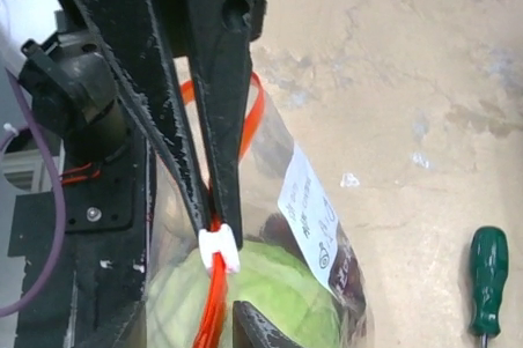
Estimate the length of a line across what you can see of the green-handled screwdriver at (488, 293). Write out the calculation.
True span ≈ 8.7 cm
Edge pixels: (488, 227), (488, 340)
Span in the image = 340 − 227 = 113 px
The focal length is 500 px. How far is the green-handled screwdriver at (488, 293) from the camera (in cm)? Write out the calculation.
Depth = focal length × true span / span in the image = 500 × 8.7 / 113 = 38.5 cm
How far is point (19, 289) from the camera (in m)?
0.439
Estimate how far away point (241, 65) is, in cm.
14.0
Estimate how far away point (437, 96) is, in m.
0.501
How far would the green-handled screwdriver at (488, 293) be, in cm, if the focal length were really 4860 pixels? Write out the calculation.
Depth = focal length × true span / span in the image = 4860 × 8.7 / 113 = 374.2 cm
